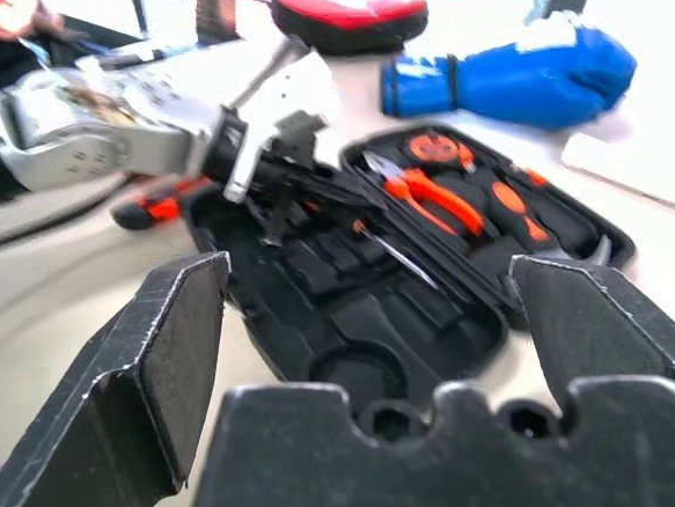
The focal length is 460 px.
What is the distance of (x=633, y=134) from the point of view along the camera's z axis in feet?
1.534

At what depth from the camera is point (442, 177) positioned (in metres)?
0.405

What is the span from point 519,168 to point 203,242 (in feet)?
0.930

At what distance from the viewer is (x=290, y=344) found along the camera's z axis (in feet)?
0.897

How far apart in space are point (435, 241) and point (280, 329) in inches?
5.21

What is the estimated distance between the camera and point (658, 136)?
466mm

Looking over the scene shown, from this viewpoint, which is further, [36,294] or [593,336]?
[36,294]

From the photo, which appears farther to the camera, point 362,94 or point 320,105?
point 362,94

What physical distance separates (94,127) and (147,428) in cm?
22.9

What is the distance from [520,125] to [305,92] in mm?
306

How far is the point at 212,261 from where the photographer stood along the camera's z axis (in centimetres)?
9.0

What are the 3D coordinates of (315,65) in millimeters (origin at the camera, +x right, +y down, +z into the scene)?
(-13, -118, 283)

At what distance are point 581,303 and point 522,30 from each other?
0.464m

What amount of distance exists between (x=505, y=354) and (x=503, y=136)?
279 millimetres

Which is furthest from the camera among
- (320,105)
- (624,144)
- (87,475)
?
(624,144)

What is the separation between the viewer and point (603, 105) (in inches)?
18.69

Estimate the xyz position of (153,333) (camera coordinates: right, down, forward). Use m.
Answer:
(-0.025, 0.011, 0.062)

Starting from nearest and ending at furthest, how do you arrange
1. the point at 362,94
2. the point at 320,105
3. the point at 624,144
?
the point at 320,105 → the point at 624,144 → the point at 362,94

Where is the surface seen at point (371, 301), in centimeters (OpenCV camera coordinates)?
(2.2, 3.1, 29.8)

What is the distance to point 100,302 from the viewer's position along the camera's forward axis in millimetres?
315

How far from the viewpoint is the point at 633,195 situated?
1.296 ft

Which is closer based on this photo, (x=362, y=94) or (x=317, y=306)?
(x=317, y=306)

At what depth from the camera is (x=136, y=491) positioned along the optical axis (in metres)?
0.061
